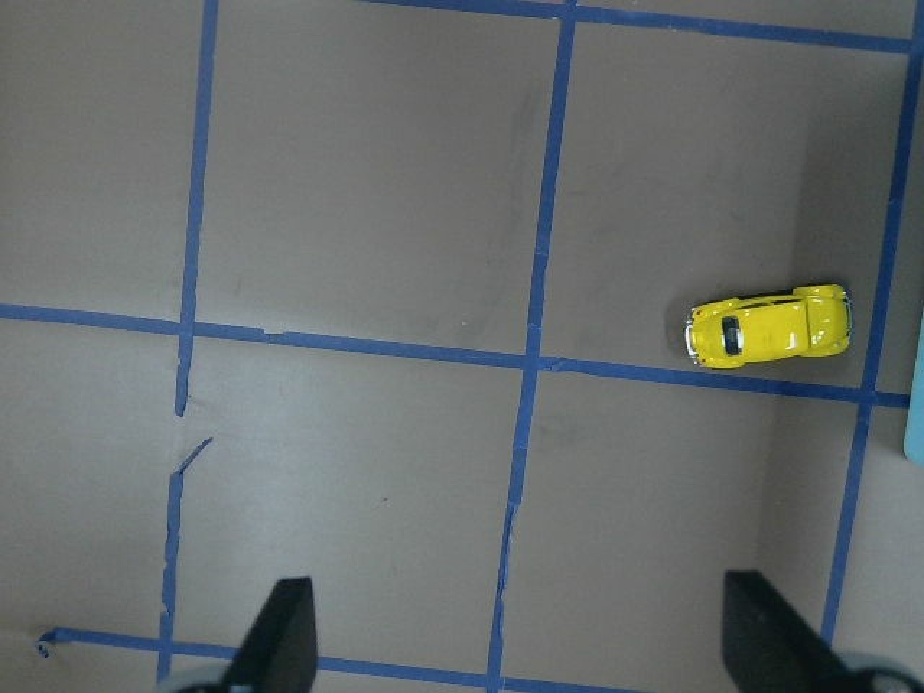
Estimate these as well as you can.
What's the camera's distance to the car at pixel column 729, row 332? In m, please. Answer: 0.443 metres
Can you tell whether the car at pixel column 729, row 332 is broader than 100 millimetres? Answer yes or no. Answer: no
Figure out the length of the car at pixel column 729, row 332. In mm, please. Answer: 110 millimetres
